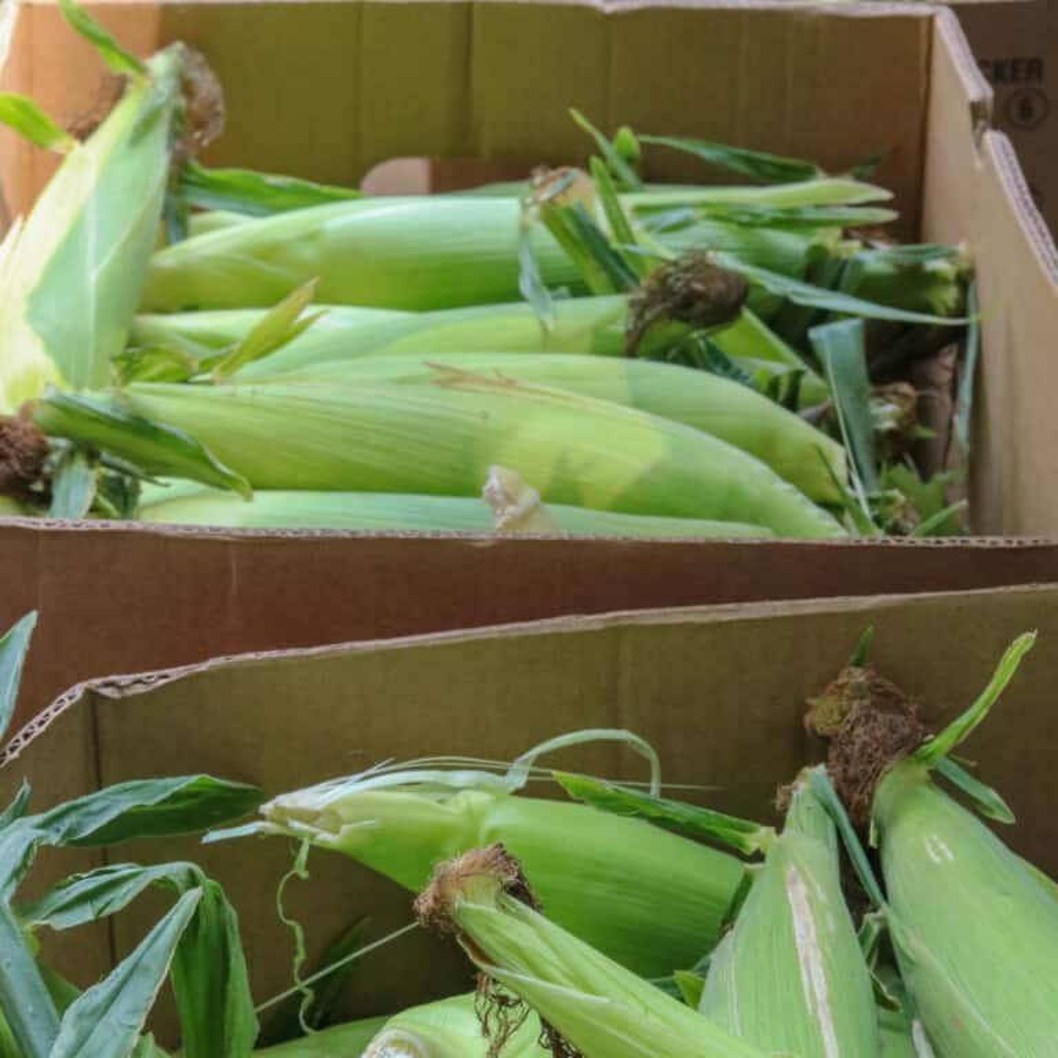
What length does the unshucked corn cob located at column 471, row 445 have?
10.4 inches
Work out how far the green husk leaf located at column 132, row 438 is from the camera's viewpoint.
30.9 inches
